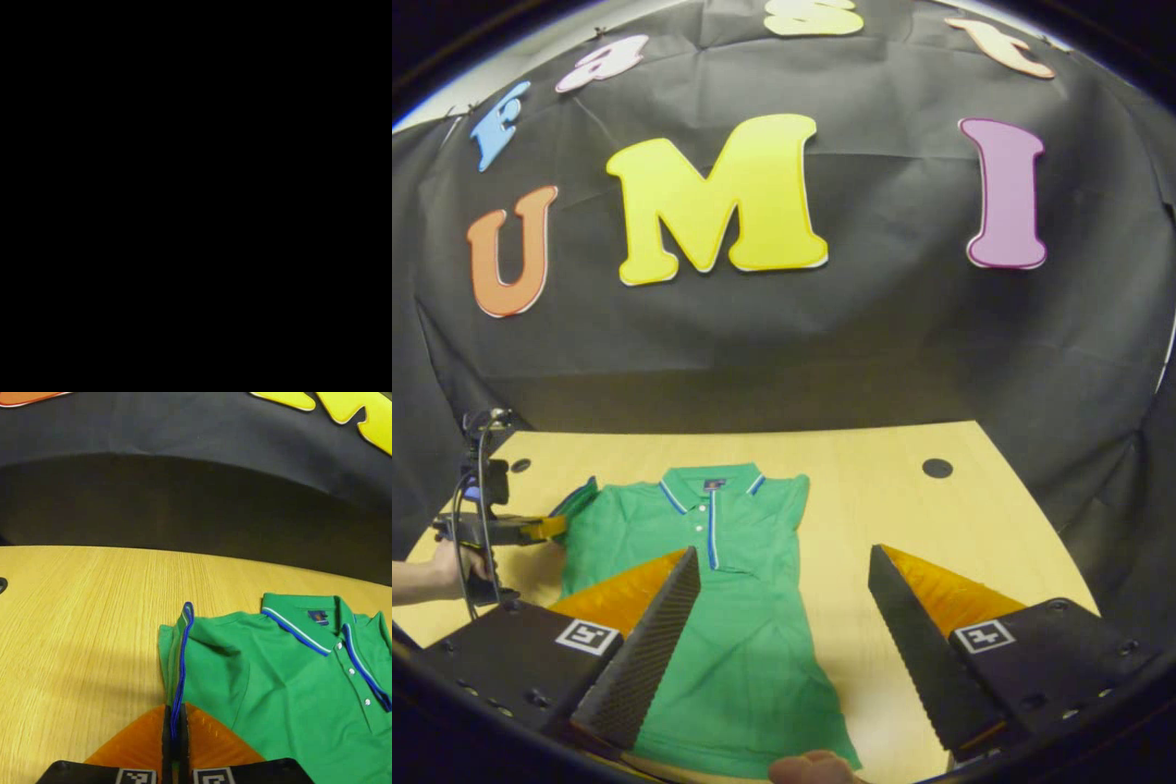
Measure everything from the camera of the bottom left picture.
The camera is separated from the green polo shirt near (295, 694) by 0.177m.
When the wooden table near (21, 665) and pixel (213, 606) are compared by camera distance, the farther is pixel (213, 606).
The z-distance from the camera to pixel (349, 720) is 0.154m.
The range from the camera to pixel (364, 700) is 0.174m.
